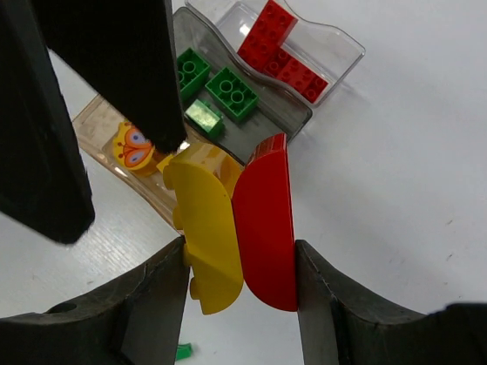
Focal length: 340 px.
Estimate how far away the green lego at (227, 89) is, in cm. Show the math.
Real size ≈ 5.2 cm
Edges: (214, 76), (249, 111)
Size in pixels = √((249 − 214)² + (111 − 76)²) = 49 px
Depth = focal length × real size ÷ size in pixels = 340 × 5.2 ÷ 49 = 36.1 cm
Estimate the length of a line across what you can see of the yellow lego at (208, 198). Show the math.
Real size ≈ 6.2 cm
Edges: (195, 143), (232, 302)
Size in pixels = √((232 − 195)² + (302 − 143)²) = 163 px
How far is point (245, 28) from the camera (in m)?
0.39
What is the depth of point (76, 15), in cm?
12.7
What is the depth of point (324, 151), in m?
0.37
